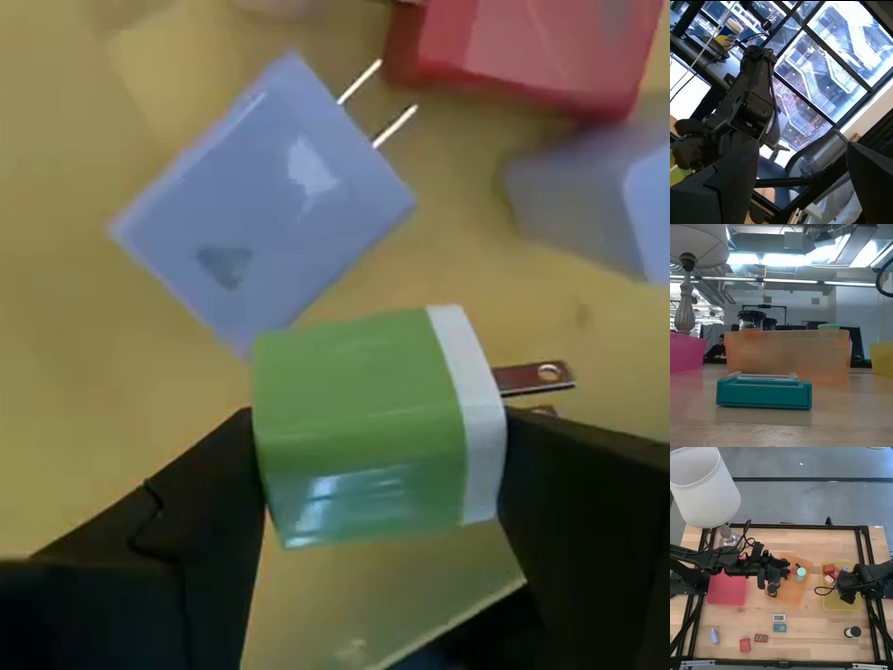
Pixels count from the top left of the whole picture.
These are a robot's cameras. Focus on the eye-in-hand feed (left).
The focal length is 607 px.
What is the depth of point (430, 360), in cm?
10.0
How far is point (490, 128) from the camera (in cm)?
16.4
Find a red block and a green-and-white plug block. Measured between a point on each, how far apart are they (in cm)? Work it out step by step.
Red block: at (525, 45), depth ≈ 13.2 cm
Green-and-white plug block: at (367, 438), depth ≈ 9.0 cm
Offset across the image ≈ 8.7 cm
Depth offset = 13.2 − 9.0 = 4.2 cm
Distance = √(offset across the image² + depth offset²) = √(8.7² + 4.2²) = 9.7 cm
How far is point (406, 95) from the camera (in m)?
0.157
